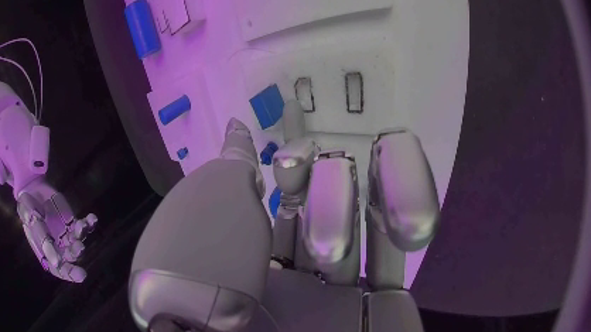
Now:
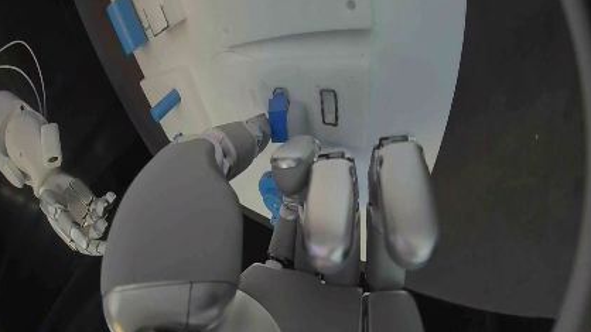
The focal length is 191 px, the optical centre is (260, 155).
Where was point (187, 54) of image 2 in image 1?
[202, 57]
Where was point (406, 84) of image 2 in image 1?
[425, 61]
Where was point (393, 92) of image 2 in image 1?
[414, 71]
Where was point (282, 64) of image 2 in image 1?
[306, 52]
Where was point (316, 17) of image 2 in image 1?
[341, 1]
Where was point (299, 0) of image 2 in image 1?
out of view
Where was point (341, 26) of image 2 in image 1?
[365, 7]
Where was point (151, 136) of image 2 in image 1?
[151, 161]
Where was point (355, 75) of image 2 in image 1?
[379, 55]
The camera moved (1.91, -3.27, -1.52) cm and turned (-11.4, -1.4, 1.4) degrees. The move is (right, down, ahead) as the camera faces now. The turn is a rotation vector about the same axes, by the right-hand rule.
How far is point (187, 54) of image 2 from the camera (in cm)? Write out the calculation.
Same point in image 1: (202, 57)
Lens distortion: too large to triangulate
Depth by eye: about 18.9 cm
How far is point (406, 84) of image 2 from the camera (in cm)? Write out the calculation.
Same point in image 1: (425, 61)
Lens distortion: too large to triangulate
Depth by eye: about 8.9 cm
